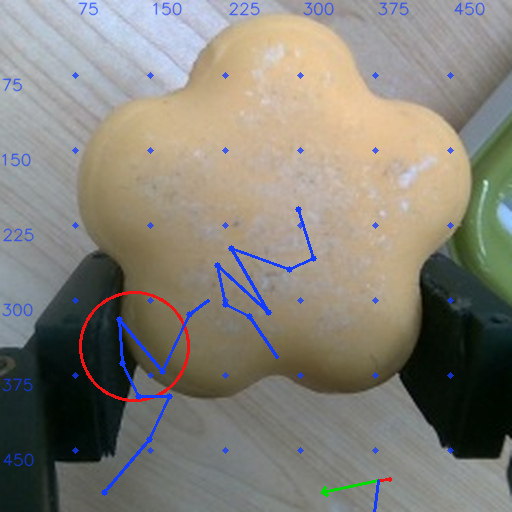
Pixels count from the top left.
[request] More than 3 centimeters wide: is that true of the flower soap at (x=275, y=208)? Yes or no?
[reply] Yes.
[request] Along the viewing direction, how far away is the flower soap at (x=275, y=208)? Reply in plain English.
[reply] It's 7.0 centimeters away.
